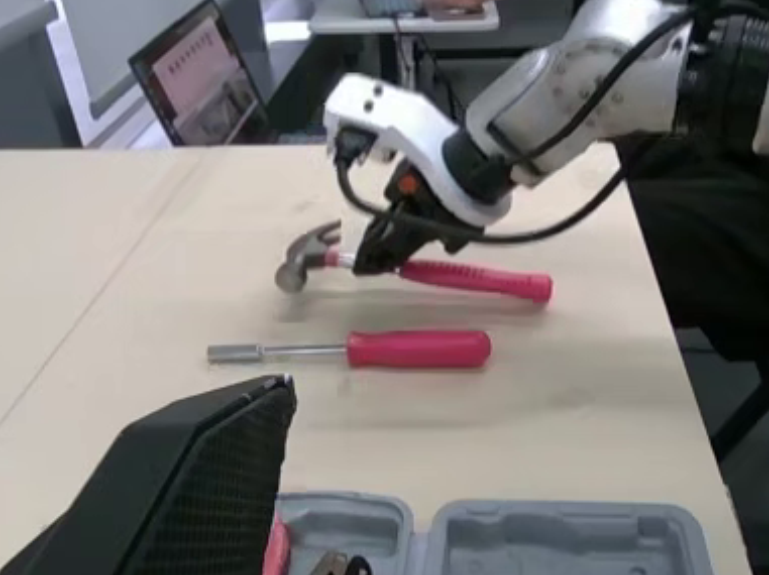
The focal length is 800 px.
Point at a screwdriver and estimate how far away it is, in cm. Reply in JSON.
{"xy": [400, 350], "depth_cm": 46.5}
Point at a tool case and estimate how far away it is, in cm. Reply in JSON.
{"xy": [543, 571], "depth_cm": 34.6}
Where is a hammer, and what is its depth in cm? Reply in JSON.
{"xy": [313, 249], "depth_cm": 53.3}
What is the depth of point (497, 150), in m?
0.44
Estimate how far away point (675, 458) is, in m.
0.41
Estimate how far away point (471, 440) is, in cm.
42.6
